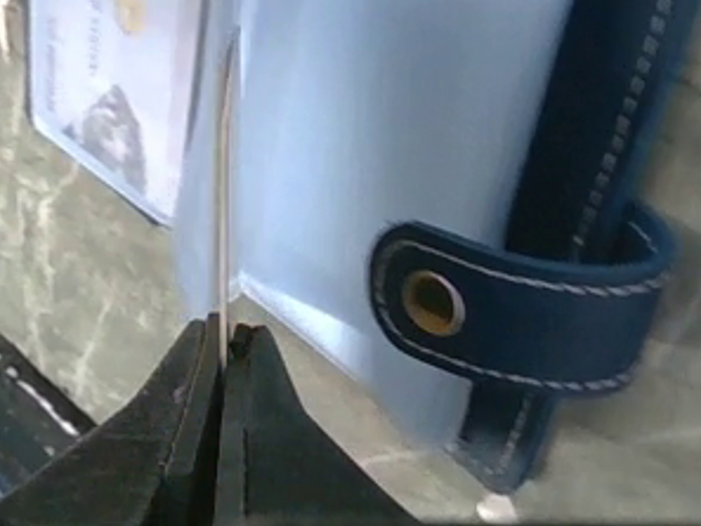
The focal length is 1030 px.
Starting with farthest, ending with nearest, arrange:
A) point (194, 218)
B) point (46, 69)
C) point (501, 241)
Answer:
point (46, 69), point (194, 218), point (501, 241)

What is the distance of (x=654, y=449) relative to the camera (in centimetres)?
16.6

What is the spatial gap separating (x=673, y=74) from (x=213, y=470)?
0.085 m

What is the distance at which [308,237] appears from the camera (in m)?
0.190

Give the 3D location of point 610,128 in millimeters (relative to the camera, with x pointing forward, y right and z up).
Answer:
(143, 35, 19)

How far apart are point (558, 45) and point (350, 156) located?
0.148 feet

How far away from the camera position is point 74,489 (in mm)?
84

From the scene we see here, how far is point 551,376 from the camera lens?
14.3 centimetres

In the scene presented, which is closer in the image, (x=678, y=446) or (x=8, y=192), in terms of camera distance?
(x=678, y=446)

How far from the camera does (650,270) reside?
0.461ft

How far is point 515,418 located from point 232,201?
68 mm

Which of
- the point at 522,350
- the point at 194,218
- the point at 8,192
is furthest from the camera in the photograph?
the point at 8,192

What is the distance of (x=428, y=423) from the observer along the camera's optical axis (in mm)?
187

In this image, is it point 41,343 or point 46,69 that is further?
point 41,343

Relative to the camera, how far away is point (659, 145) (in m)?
0.147

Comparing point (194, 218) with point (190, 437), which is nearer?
point (190, 437)

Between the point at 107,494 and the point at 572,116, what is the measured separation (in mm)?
91

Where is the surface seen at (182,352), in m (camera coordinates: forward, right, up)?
(0.127, -0.021, -0.011)

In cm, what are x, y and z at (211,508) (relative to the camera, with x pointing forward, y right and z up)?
(8.5, -1.2, -2.0)

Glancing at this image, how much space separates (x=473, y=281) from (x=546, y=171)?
0.083 feet

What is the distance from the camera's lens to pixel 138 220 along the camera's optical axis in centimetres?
25.1

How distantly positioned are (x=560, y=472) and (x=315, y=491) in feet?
0.346

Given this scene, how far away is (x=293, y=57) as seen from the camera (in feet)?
0.581
